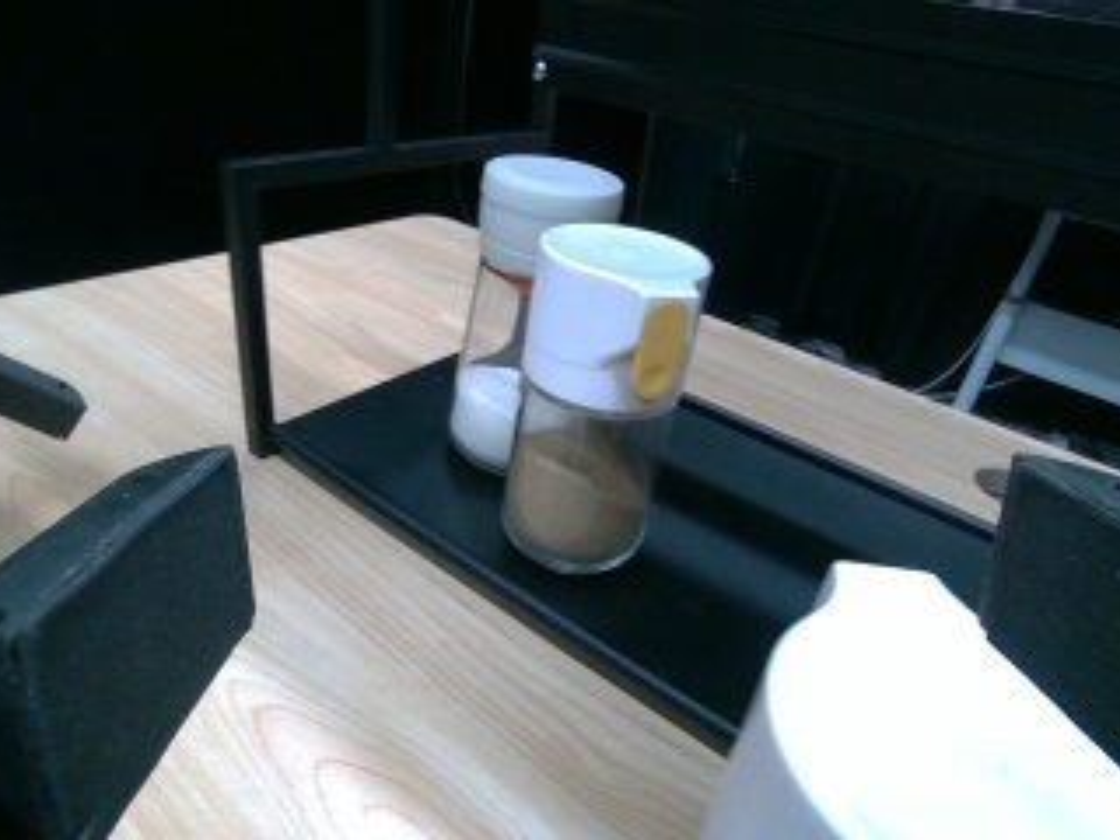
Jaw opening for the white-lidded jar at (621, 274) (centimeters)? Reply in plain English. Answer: Measured across, the white-lidded jar at (621, 274) comes to 5.2 cm.
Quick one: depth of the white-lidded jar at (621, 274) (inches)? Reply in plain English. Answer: The camera is separated from the white-lidded jar at (621, 274) by 9.3 in.
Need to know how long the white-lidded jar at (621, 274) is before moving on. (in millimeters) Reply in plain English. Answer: Lengthwise, the white-lidded jar at (621, 274) comes in at around 133 mm.
